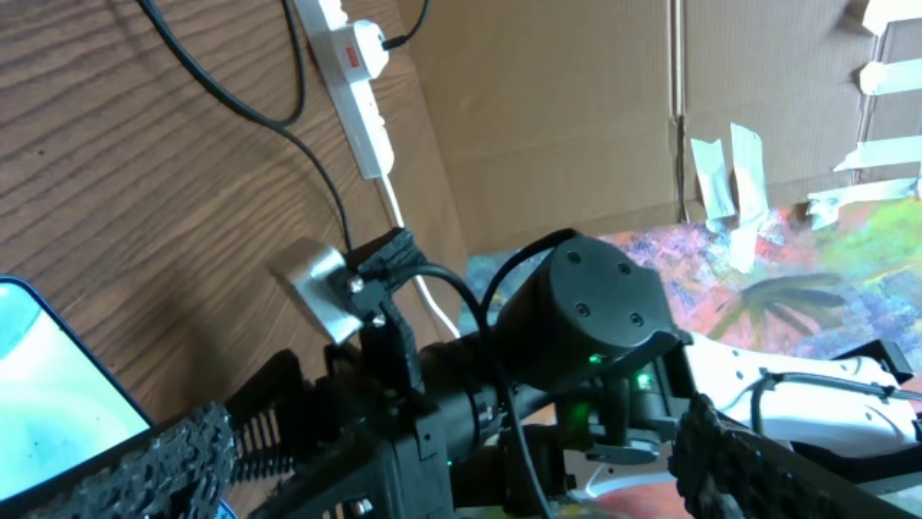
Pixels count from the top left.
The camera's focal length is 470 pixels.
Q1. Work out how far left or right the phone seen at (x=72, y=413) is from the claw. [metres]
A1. 0.149 m to the left

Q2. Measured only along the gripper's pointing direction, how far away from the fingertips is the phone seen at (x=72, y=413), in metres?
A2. 0.063 m

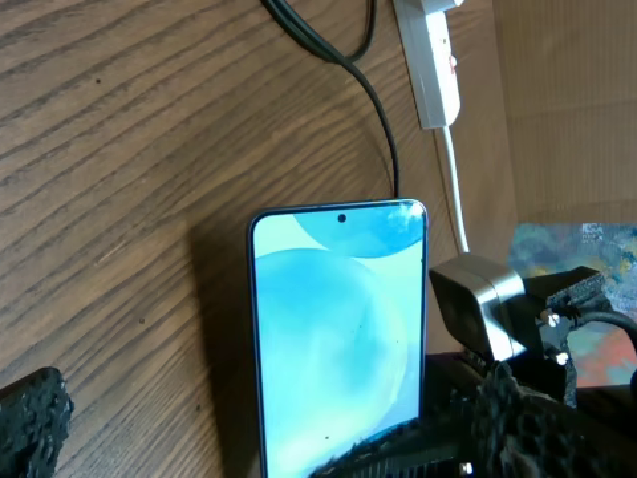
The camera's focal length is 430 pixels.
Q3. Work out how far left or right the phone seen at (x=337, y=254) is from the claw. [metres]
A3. 0.023 m to the right

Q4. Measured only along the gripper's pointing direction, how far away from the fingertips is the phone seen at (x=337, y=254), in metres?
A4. 0.080 m

